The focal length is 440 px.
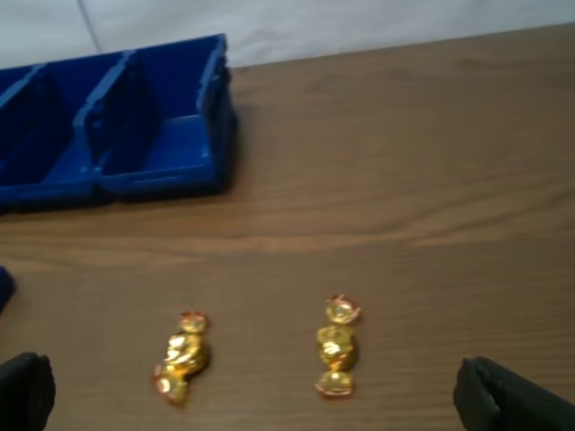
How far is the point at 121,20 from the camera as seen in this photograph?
20.84 inches

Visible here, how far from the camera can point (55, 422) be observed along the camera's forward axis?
0.739ft

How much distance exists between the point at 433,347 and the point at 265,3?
0.44 meters

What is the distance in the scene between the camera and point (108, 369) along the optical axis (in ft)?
0.81

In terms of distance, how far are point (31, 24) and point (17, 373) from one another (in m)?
0.59

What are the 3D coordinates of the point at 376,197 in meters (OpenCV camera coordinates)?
(0.067, -0.013, 0.337)

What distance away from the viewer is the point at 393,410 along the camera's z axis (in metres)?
0.21

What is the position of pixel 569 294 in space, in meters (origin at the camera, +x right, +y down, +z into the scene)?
(0.158, 0.045, 0.253)

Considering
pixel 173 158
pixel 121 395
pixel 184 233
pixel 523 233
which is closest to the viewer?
pixel 121 395

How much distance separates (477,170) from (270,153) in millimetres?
173

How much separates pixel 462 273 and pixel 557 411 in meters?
0.21

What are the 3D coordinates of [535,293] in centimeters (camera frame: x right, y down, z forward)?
(14.1, 4.5, 25.6)

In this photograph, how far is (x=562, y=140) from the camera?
36.4 cm

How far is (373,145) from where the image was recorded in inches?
15.42

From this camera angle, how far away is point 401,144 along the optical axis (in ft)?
1.27

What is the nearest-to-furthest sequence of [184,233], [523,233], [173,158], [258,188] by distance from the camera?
[523,233] → [184,233] → [258,188] → [173,158]

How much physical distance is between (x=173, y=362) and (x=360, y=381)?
10.0cm

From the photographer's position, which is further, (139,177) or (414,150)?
(414,150)

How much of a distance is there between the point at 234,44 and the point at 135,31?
0.413 ft

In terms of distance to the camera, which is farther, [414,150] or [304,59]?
[304,59]

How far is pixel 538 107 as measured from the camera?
0.41 metres

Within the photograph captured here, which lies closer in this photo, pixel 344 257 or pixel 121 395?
pixel 121 395

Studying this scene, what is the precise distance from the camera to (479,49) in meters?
0.51
